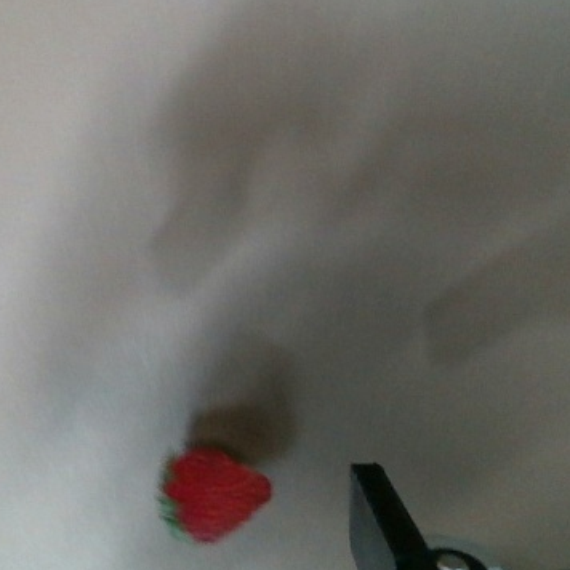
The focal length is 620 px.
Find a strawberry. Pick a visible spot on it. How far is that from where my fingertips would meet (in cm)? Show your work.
Where the fingertips would meet: at (168, 474), depth ~ 16.4 cm
Strawberry: at (213, 493), depth ~ 20.0 cm
Ahead = object depth - fingertip depth = 20.0 - 16.4 = 3.6 cm
Right of the fingertips ~ 1.2 cm
Down from the fingertips ~ 2.0 cm
Distance = sqrt(ahead**2 + right**2 + down**2) = sqrt(3.6**2 + 1.2**2 + 2.0**2) = 4.3 cm
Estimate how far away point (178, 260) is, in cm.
18.4
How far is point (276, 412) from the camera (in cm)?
19.7
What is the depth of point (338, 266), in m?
0.17
